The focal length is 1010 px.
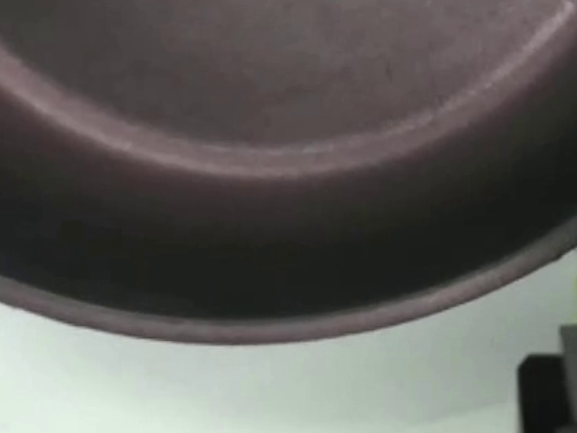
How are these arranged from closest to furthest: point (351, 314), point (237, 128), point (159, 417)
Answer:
point (351, 314), point (237, 128), point (159, 417)

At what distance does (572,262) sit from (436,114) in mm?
60

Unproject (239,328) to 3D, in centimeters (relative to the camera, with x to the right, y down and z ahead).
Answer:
(-1.2, 2.8, 25.8)

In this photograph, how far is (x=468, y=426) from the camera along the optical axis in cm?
30.7

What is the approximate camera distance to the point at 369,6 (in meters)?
0.291

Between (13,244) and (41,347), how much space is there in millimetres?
64

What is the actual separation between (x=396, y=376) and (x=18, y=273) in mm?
112

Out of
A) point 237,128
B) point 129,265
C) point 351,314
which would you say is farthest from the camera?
point 237,128

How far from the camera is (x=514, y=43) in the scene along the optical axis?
28.1 centimetres

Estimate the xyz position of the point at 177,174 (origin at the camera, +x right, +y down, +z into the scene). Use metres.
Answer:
(-0.031, -0.012, 0.309)

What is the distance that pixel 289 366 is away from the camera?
1.040 feet

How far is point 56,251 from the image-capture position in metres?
0.283

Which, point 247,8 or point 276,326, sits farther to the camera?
point 247,8

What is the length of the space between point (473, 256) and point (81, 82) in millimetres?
132

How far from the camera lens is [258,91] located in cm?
30.2

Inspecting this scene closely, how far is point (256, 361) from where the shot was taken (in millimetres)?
320

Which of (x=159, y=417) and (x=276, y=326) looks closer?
(x=276, y=326)

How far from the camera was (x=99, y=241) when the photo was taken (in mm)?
289

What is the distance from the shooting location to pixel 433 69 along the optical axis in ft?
0.946

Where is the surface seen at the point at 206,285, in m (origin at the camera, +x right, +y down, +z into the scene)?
(-0.021, 0.018, 0.273)

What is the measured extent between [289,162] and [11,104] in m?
0.082
